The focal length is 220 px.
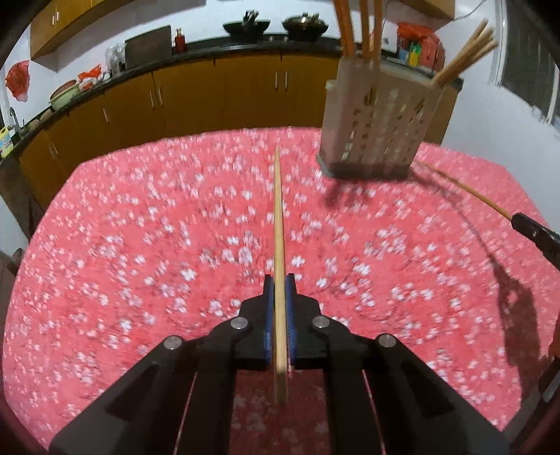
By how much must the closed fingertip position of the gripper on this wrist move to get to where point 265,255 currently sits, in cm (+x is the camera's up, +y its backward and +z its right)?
(1.2, -4.8, -1.1)

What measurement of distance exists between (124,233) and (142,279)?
2.75 inches

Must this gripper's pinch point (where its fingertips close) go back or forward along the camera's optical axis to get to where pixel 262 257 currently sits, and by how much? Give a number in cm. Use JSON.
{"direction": "forward", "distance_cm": 4.7}

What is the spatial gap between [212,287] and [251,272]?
33 millimetres

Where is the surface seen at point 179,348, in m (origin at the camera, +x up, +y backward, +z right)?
(-0.043, -0.062, -0.036)

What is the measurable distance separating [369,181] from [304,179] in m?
0.085

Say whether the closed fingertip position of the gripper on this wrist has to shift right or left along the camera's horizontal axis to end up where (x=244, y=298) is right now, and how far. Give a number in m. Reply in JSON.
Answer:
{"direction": "left", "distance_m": 0.026}

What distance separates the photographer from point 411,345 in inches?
4.90

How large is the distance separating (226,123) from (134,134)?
643 mm

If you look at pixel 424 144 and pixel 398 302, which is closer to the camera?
pixel 398 302

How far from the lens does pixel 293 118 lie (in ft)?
4.127

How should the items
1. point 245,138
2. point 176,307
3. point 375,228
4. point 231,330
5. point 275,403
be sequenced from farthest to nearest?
point 245,138 > point 375,228 > point 176,307 > point 275,403 > point 231,330

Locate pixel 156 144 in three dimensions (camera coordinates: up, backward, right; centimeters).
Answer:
(14.8, -31.3, -21.5)

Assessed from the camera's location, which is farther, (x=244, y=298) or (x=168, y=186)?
(x=168, y=186)

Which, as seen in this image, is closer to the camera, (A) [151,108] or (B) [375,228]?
(B) [375,228]

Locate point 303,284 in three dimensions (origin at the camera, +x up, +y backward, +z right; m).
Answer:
(-0.043, -0.162, 0.019)

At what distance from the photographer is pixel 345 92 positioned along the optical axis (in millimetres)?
167

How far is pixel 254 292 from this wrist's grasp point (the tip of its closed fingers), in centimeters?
3.5

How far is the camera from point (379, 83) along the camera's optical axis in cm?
15.4

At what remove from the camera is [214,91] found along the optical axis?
1034 millimetres

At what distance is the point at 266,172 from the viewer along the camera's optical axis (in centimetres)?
25.5

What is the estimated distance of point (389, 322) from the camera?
0.457ft

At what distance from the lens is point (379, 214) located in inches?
8.42

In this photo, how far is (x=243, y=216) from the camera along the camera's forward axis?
20.7 centimetres

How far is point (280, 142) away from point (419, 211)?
0.215 metres

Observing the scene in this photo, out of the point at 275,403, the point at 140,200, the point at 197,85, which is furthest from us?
the point at 197,85

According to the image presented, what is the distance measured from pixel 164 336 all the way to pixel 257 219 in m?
0.133
